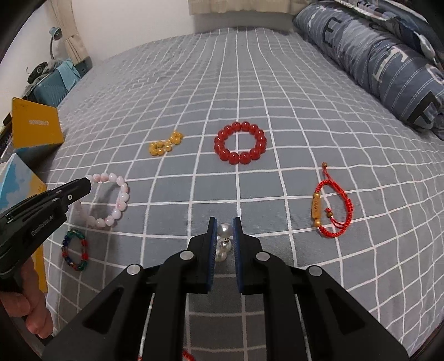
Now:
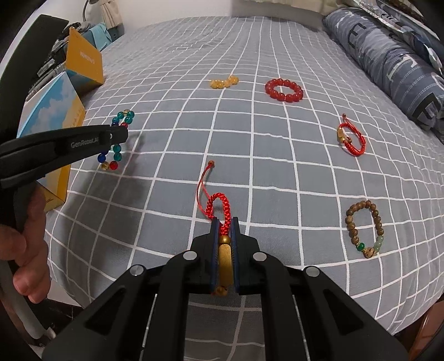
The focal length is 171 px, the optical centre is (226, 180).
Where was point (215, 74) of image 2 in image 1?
[159, 128]
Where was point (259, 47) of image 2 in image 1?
[220, 69]
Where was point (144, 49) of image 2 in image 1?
[106, 88]
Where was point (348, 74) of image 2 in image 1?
[328, 82]
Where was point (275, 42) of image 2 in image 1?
[241, 57]
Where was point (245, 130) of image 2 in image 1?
[180, 234]
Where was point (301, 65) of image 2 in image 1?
[269, 85]
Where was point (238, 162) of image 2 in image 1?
hidden
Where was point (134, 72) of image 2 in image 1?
[87, 127]
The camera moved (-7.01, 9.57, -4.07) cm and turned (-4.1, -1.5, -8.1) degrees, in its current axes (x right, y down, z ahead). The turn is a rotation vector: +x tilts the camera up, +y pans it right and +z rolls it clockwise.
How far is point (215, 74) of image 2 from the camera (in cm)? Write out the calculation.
In image 1: (159, 128)
Lens distortion: too large to triangulate
Estimated depth ≈ 30.3 cm
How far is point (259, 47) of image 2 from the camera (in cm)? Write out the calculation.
In image 1: (220, 69)
Lens distortion: too large to triangulate
Estimated depth ≈ 45.6 cm
